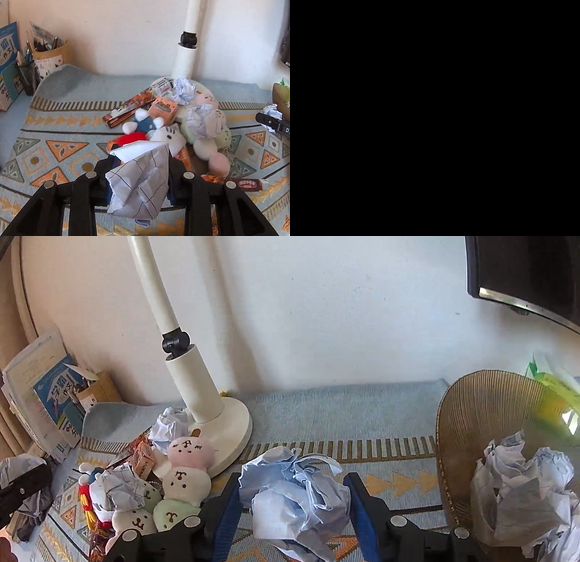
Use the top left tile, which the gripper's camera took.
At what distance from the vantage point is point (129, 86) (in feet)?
1.10

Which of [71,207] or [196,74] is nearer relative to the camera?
[71,207]

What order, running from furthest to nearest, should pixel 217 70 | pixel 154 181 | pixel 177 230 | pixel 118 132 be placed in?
pixel 217 70 > pixel 118 132 > pixel 177 230 > pixel 154 181

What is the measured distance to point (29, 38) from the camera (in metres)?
0.25

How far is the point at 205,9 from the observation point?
9.75 inches

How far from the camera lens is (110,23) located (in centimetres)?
27.0

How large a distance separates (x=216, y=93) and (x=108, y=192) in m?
0.36

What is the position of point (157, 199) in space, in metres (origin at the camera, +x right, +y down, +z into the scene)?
(0.007, 0.047, 0.072)

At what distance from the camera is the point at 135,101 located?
0.835ft

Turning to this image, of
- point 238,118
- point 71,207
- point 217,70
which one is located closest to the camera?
point 71,207

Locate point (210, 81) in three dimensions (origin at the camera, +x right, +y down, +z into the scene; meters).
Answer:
(0.197, -0.106, 0.384)

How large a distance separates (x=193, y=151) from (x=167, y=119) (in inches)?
2.63

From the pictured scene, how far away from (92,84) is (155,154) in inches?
11.61

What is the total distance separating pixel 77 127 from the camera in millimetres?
235

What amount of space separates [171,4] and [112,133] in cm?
30.3

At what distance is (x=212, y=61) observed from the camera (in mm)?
349

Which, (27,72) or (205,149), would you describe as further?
(27,72)

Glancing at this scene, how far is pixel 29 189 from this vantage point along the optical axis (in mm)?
141

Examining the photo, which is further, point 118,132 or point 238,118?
point 238,118

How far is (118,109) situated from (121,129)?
3.5cm

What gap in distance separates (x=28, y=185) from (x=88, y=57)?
1.039 ft

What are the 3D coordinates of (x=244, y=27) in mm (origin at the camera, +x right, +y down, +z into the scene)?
(285, -246, 267)

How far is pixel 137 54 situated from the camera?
1.085 ft
